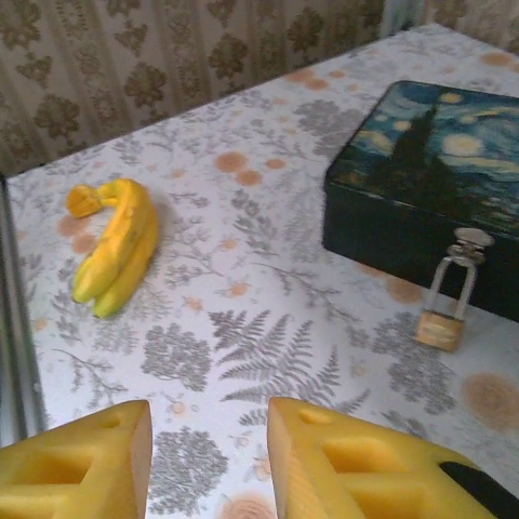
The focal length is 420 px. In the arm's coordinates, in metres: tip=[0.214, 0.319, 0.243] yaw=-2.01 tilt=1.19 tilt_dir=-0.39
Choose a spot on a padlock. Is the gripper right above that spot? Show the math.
Padlock: pixel (439, 330)
Where the gripper would land: below the image
Gap right in the image ≈ 0.153 m
Gap up in the image ≈ 0.138 m
Image right, in the arm's axes = (cos(yaw), sin(yaw)) = (cos(-2.01), sin(-2.01)) = (-0.425, -0.905)
Image up, in the arm's axes = (-sin(yaw), cos(yaw)) = (0.905, -0.425)
Move = gap right · image right + gap up · image up = 0.153 · (-0.425, -0.905) + 0.138 · (0.905, -0.425) = (0.060, -0.197) m
New position = tip + move = (0.214, 0.319) + (0.060, -0.197) = (0.274, 0.122) m
Length of the move = √(0.060² + (-0.197)²) = 0.206 m
Lined up (within 0.02 m)? 0.206 ≥ 0.02, so no
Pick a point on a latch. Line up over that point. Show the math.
Latch: pixel (471, 243)
Where the gripper would land: below the image
Gap right in the image ≈ 0.175 m
Gap up in the image ≈ 0.173 m
Image right, in the arm's axes = (cos(yaw), sin(yaw)) = (cos(-2.01), sin(-2.01)) = (-0.425, -0.905)
Image up, in the arm's axes = (-sin(yaw), cos(yaw)) = (0.905, -0.425)
Move = gap right · image right + gap up · image up = 0.175 · (-0.425, -0.905) + 0.173 · (0.905, -0.425) = (0.082, -0.232) m
New position = tip + move = (0.214, 0.319) + (0.082, -0.232) = (0.296, 0.087) m
Length of the move = √(0.082² + (-0.232)²) = 0.246 m
Lined up before the move (within 0.02 m)? 0.246 ≥ 0.02, so no
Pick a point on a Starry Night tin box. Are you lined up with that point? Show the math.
Starry Night tin box: pixel (439, 162)
Where the gripper would land: below the image
Gap right in the image ≈ 0.177 m
Gap up in the image ≈ 0.250 m
Image right, in the arm's axes = (cos(yaw), sin(yaw)) = (cos(-2.01), sin(-2.01)) = (-0.425, -0.905)
Image up, in the arm's axes = (-sin(yaw), cos(yaw)) = (0.905, -0.425)
Move = gap right · image right + gap up · image up = 0.177 · (-0.425, -0.905) + 0.250 · (0.905, -0.425) = (0.151, -0.266) m
New position = tip + move = (0.214, 0.319) + (0.151, -0.266) = (0.365, 0.053) m
Length of the move = √(0.151² + (-0.266)²) = 0.306 m
Lined up (within 0.02 m)? 0.306 ≥ 0.02, so no
